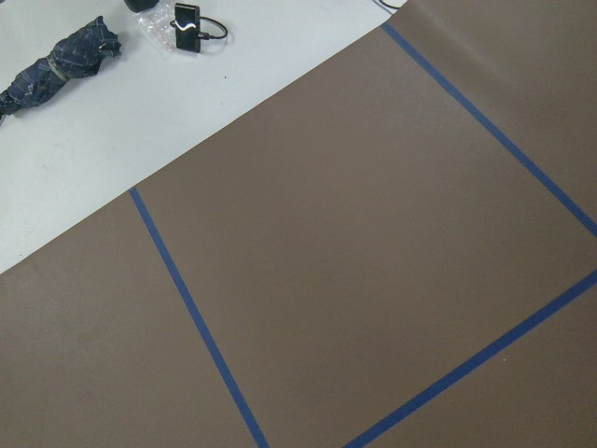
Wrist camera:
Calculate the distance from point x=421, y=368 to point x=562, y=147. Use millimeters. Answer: 290 mm
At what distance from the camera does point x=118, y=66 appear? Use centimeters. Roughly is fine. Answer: 79 cm
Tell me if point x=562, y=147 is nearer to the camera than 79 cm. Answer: Yes
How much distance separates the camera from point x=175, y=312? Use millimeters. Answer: 501 mm
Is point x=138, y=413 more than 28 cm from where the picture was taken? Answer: Yes
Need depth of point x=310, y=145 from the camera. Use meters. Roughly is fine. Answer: 0.54 m
